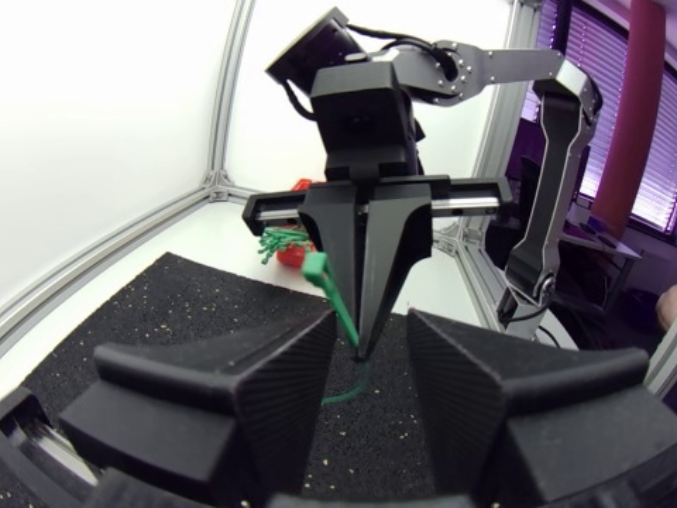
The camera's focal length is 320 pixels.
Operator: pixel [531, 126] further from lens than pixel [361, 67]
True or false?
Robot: true
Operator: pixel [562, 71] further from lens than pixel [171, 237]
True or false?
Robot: false
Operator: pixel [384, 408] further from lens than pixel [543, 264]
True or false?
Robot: false
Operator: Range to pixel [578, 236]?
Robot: I'd say 135.2 cm.
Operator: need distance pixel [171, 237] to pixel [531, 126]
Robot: That's roughly 187.5 cm.
